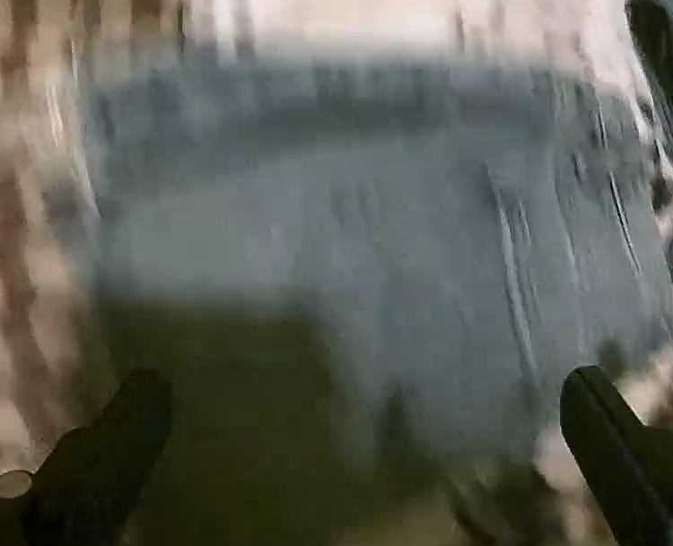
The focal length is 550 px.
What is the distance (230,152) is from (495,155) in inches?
7.22

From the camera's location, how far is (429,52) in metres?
0.358

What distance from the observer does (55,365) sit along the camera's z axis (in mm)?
258

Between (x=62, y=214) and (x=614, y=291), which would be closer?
(x=62, y=214)

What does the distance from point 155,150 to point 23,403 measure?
6.12 inches

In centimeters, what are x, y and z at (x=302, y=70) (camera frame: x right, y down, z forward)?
(-2.1, -12.3, 31.8)

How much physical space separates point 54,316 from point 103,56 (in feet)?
0.479

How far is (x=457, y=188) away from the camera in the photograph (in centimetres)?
34.8

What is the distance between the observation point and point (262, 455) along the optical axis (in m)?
0.288

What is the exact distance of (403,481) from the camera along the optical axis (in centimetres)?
31.5

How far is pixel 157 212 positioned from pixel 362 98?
0.145 meters

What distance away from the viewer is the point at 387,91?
337 mm

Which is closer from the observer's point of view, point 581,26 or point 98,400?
point 98,400

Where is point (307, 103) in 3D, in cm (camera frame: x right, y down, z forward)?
(-1.8, -10.1, 31.6)

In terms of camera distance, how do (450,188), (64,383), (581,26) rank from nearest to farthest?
(64,383), (450,188), (581,26)

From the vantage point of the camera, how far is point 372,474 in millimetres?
309

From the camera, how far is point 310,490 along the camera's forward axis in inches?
11.61

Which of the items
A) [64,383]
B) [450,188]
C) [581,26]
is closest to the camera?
[64,383]

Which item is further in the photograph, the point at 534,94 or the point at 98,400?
the point at 534,94

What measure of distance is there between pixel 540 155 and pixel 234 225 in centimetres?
23.0

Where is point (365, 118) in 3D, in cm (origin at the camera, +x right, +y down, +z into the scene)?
(1.8, -9.5, 33.0)

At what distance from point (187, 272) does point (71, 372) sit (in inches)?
3.30

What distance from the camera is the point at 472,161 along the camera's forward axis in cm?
35.5
